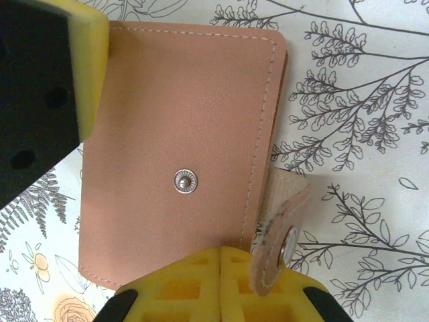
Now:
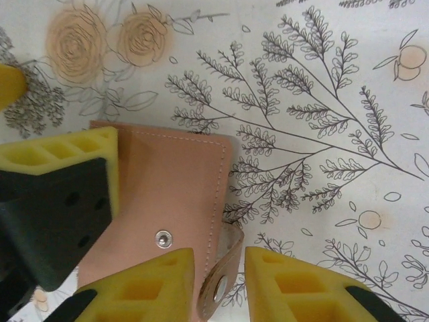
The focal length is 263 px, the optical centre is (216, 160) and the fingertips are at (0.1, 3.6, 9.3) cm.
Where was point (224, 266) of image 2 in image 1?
[293, 212]
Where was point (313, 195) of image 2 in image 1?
[424, 125]
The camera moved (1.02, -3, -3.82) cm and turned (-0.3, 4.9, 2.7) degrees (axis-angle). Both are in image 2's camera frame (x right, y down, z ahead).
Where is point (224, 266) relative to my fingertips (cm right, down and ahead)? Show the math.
Same point in image 1: (293, 212)
Lens distortion: small
Corrected for the turn = (293, 212) rotated by (0.3, -4.9, -2.7) degrees = (271, 206)
Parallax in y = 206 − 266 = -60 px
Pixels from centre = 206 − 160 = 46 px
Depth = (focal length × move down − pixels from centre × move ahead) ÷ parallax = (263 × (-3) − 46 × (-3.82)) ÷ (-60) = (-789 − (-175.72)) ÷ (-60) = -613.28 ÷ (-60) = 10.2 cm
Right of the camera = (x − centre x) × depth ÷ focal length = (224 − 216) × 10.2 ÷ 263 = 0.3 cm
Down from the camera = (y − centre y) × depth ÷ focal length = (266 − 160) × 10.2 ÷ 263 = 4.1 cm
From the fingertips = (right, down, depth) − fingertips = (0.3, 4.1, 10.2) − (0.1, 3.6, 9.3) = (0.2, 0.5, 0.9) cm
Between the fingers? maybe
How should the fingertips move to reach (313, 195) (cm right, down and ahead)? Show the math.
Same point in image 1: (424, 125)
Lens distortion: small
Corrected for the turn = (424, 125) rotated by (0.3, -4.9, -2.7) degrees = (388, 117)
Parallax in y = 117 − 195 = -78 px
Pixels from centre = 117 − 160 = -43 px
Depth = (focal length × move down − pixels from centre × move ahead) ÷ parallax = (263 × (-3) − (-43) × (-3.82)) ÷ (-78) = (-789 − 164.26) ÷ (-78) = -953.26 ÷ (-78) = 12.2 cm
Right of the camera = (x − centre x) × depth ÷ focal length = (313 − 216) × 12.2 ÷ 263 = 4.5 cm
Down from the camera = (y − centre y) × depth ÷ focal length = (195 − 160) × 12.2 ÷ 263 = 1.6 cm
From the fingertips = (right, down, depth) − fingertips = (4.5, 1.6, 12.2) − (0.1, 3.6, 9.3) = (4.4, -2.0, 2.9) cm
Between the fingers? no
